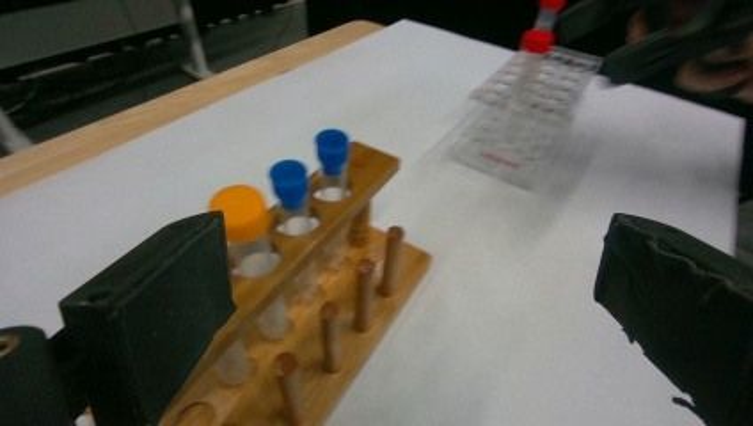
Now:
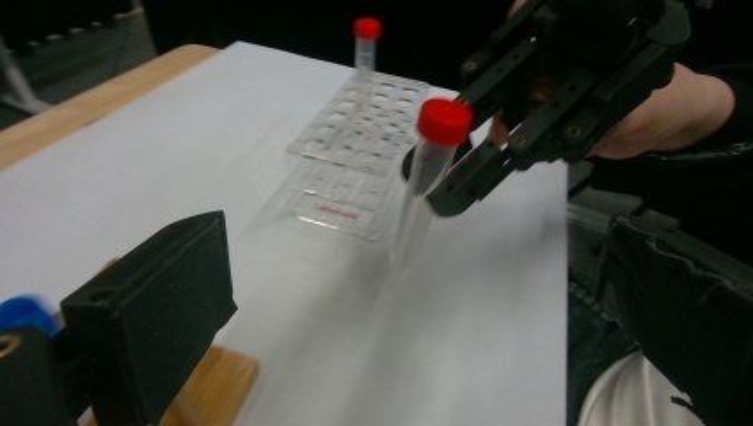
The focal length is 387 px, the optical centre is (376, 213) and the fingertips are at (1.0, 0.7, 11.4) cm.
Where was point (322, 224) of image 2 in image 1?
[483, 170]
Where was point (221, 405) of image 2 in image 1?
[407, 279]
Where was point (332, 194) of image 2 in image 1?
[498, 144]
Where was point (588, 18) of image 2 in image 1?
out of view
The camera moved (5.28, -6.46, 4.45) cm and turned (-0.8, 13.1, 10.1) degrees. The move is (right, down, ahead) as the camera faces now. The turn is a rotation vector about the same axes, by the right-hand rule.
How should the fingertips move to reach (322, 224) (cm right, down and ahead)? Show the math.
Match in image 1: (483, 170)
Lens distortion: small
Corrected for the turn = (483, 170) rotated by (0.8, -13.1, -10.1) degrees = (383, 156)
Parallax in y = 156 − 224 = -68 px
Pixels from centre = 156 − 213 = -57 px
Depth = (focal length × move down − pixels from centre × move ahead) / parallax = (387 × (-6.46) − (-57) × 4.45) / (-68) = (-2500.02 − (-253.65)) / (-68) = -2246.37 / (-68) = 33.0 cm
Right of the camera = (x − centre x) × depth / focal length = (322 − 376) × 33.0 / 387 = -4.6 cm
Down from the camera = (y − centre y) × depth / focal length = (224 − 213) × 33.0 / 387 = 0.9 cm
Offset = (right, down, depth) − fingertips = (-4.6, 0.9, 33.0) − (1.0, 0.7, 11.4) = (-5.6, 0.2, 21.6) cm
Would closing now pinch that exact spot? no
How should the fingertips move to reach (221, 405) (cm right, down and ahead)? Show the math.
Match in image 1: (407, 279)
Lens distortion: small
Corrected for the turn = (407, 279) rotated by (0.8, -13.1, -10.1) degrees = (329, 275)
Parallax in y = 275 − 405 = -130 px
Pixels from centre = 275 − 213 = 62 px
Depth = (focal length × move down − pixels from centre × move ahead) / parallax = (387 × (-6.46) − 62 × 4.45) / (-130) = (-2500.02 − 275.9) / (-130) = -2775.92 / (-130) = 21.4 cm
Right of the camera ≈ -8.7 cm
Down from the camera ≈ 10.7 cm
Offset = (right, down, depth) − fingertips = (-8.7, 10.7, 21.4) − (1.0, 0.7, 11.4) = (-9.7, 10.0, 10.0) cm
Would closing now pinch that exact spot? no
